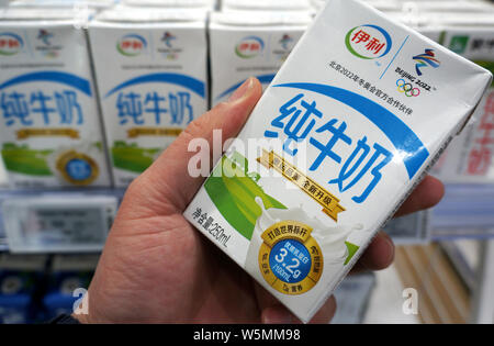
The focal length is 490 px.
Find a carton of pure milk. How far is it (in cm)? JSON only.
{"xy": [148, 81], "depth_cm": 26.6}
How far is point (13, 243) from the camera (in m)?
0.287
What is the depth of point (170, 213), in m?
0.250
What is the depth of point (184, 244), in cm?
25.1
